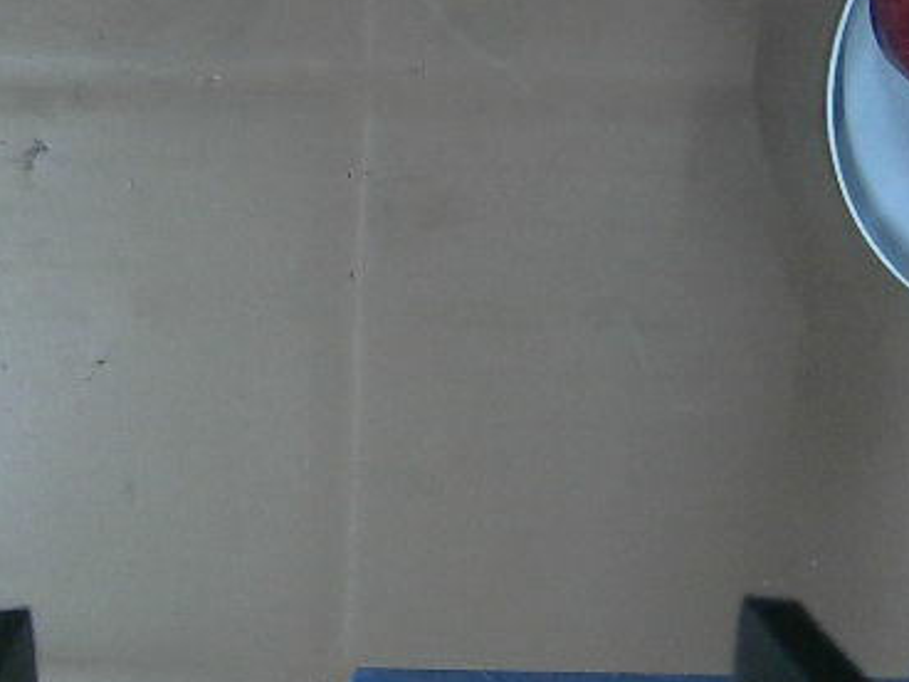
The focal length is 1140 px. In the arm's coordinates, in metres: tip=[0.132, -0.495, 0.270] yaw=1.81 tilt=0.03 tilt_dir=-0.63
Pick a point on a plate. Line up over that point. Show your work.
Plate: at (868, 169)
Going straight down, the gripper lands at: (343, 294)
Gap right in the image ≈ 0.189 m
Gap up in the image ≈ 0.044 m
Image right, in the arm's axes = (cos(yaw), sin(yaw)) = (cos(1.81), sin(1.81)) = (-0.237, 0.972)
Image up, in the arm's axes = (-sin(yaw), cos(yaw)) = (-0.972, -0.237)
Move = gap right · image right + gap up · image up = 0.189 · (-0.237, 0.972) + 0.044 · (-0.972, -0.237) = (-0.088, 0.173) m
New position = tip + move = (0.132, -0.495) + (-0.088, 0.173) = (0.044, -0.322) m
Distance to move = √((-0.088)² + 0.173²) = 0.194 m
Lined up before the move (within 0.02 m)? 0.194 ≥ 0.02, so no
